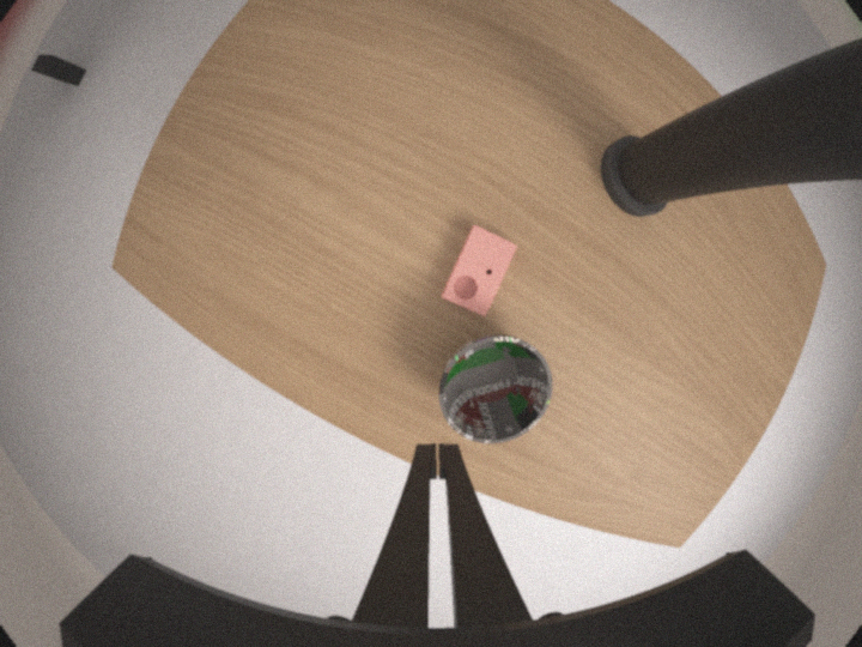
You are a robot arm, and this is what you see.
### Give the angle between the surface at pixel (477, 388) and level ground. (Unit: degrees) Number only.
0

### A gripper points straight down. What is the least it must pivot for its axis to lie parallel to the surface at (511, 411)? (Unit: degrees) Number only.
27

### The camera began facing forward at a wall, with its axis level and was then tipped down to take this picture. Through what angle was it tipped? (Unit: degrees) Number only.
79

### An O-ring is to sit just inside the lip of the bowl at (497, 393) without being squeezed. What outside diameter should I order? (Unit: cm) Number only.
9.6

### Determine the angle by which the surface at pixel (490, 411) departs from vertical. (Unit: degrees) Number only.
34

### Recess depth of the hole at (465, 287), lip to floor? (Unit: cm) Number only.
1.0

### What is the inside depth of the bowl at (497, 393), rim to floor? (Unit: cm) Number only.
4.6

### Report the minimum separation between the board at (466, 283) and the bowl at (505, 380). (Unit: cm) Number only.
1.9

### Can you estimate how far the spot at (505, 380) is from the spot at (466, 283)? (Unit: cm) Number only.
10.7

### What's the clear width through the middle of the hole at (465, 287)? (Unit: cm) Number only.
2.2

